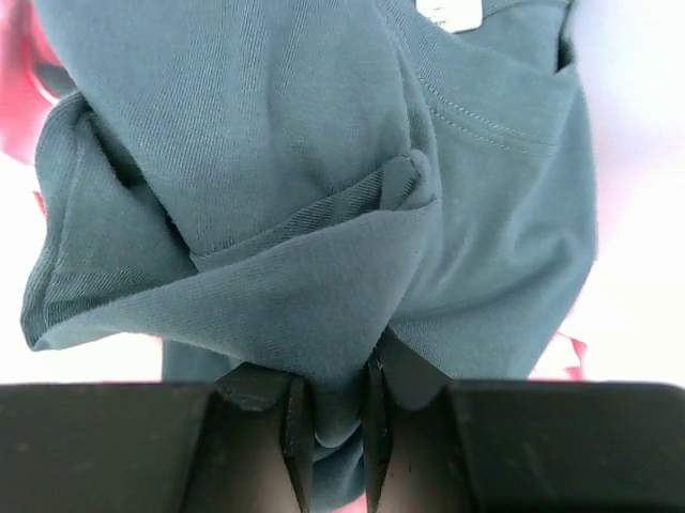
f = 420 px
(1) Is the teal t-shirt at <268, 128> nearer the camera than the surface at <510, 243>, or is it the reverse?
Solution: I'd say the teal t-shirt at <268, 128>.
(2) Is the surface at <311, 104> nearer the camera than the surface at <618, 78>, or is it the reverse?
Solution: I'd say the surface at <311, 104>.
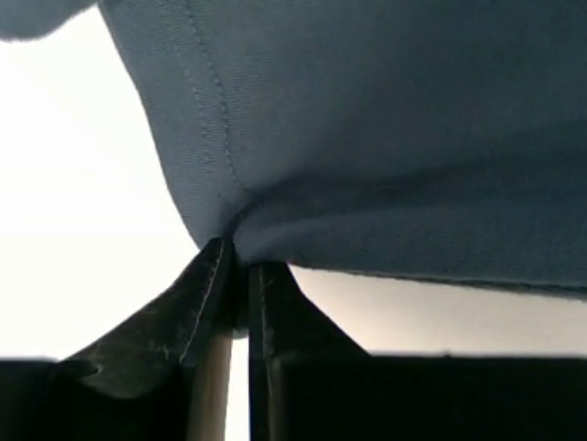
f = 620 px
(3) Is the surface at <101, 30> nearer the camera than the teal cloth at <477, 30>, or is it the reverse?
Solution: I'd say the teal cloth at <477, 30>.
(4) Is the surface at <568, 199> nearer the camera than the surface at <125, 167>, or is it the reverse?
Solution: I'd say the surface at <568, 199>.
